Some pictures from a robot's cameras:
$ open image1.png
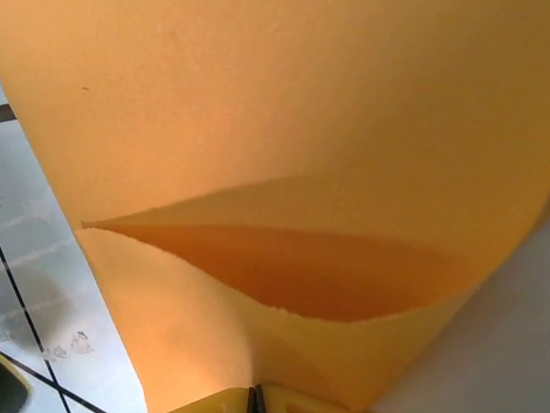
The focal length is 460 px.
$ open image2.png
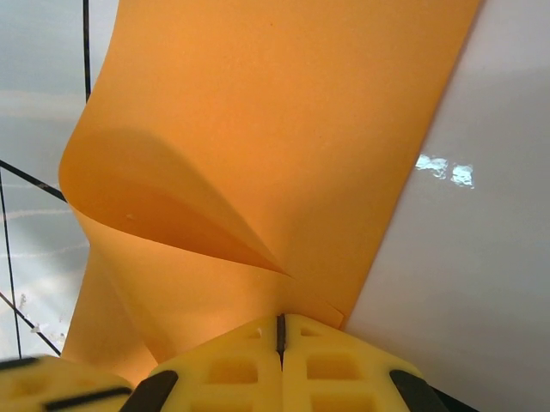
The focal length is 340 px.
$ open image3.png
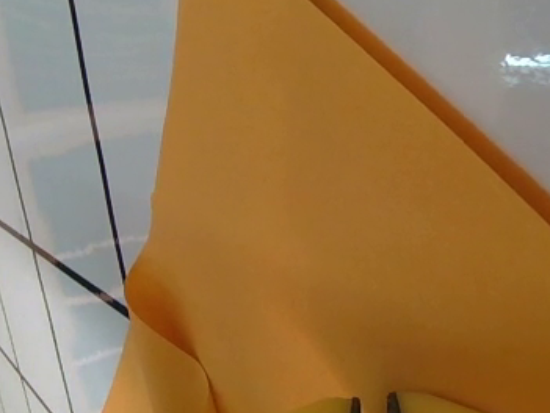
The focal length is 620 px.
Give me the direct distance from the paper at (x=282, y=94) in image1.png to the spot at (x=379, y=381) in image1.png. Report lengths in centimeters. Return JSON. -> {"estimate_cm": 4.6}
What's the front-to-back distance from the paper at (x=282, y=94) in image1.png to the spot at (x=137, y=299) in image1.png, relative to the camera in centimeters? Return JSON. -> {"estimate_cm": 4.2}
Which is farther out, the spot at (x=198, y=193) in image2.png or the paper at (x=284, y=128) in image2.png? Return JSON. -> {"estimate": "spot at (x=198, y=193) in image2.png"}
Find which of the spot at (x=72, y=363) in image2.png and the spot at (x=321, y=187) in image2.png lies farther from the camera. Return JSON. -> {"estimate": "spot at (x=72, y=363) in image2.png"}
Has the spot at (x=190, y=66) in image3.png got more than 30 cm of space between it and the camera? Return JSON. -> {"estimate": false}
